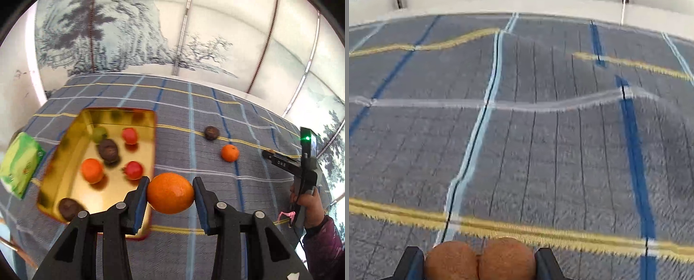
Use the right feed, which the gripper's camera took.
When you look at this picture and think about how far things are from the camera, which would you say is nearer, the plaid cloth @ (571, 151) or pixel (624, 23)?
Looks like the plaid cloth @ (571, 151).
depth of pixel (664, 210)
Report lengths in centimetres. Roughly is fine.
Depth: 15 centimetres.
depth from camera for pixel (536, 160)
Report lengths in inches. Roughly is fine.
Looks like 7 inches.
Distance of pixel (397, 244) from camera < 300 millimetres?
yes
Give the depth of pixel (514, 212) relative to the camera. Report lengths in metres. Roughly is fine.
Somewhere near 0.15 metres.
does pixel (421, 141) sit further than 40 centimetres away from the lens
no
